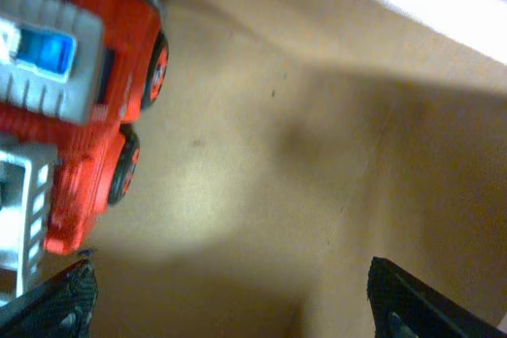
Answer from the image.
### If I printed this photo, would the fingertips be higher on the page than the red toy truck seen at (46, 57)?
No

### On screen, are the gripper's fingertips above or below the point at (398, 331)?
Above

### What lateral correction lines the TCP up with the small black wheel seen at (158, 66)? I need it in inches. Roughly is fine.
Left 1 in

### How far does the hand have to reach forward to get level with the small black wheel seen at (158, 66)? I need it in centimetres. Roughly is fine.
6 cm

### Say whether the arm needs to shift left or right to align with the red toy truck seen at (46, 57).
Left

